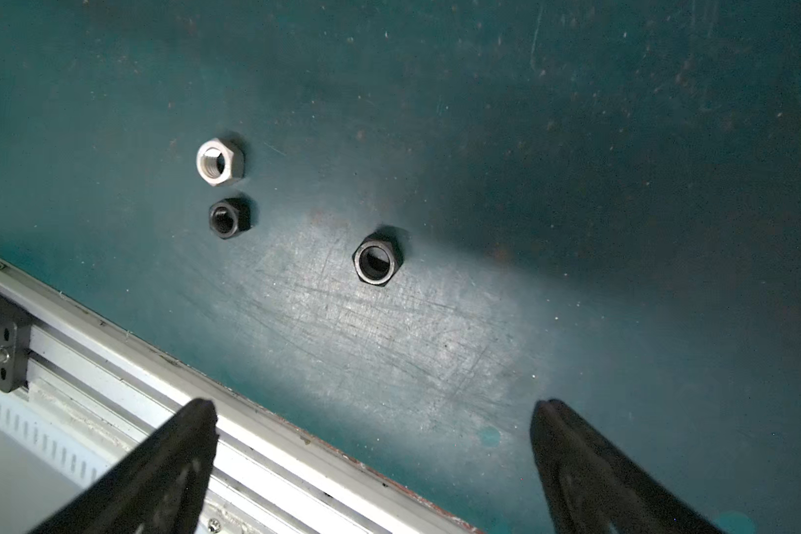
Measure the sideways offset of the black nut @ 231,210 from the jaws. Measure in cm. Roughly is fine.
8 cm to the left.

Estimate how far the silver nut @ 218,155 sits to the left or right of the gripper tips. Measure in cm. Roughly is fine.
9 cm to the left.

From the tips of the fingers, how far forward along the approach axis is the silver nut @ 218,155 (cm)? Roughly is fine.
About 14 cm.

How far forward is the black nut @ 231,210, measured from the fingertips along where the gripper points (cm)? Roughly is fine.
About 12 cm.

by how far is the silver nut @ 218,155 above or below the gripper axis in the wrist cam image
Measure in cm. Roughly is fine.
4 cm up.

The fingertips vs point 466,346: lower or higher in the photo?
Lower.

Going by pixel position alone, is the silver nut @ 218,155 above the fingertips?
Yes.

